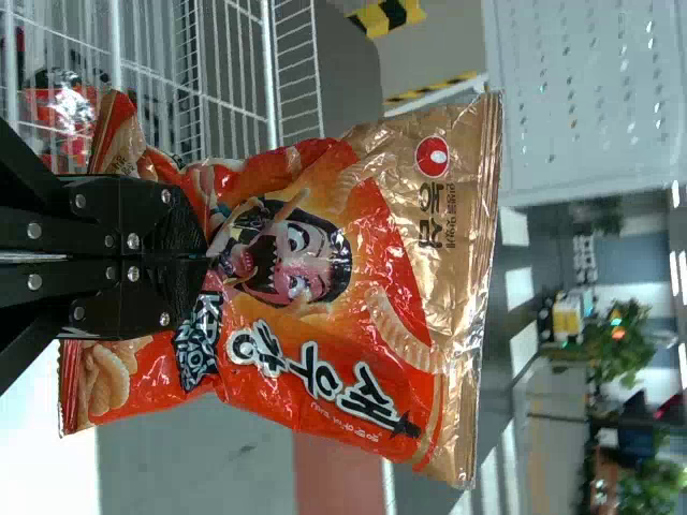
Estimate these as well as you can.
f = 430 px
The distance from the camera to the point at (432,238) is 0.158 m.
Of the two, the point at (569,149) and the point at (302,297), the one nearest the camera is the point at (302,297).
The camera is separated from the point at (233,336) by 0.182 m.
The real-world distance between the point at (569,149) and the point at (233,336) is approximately 0.417 m.
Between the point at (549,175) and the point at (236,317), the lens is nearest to the point at (236,317).
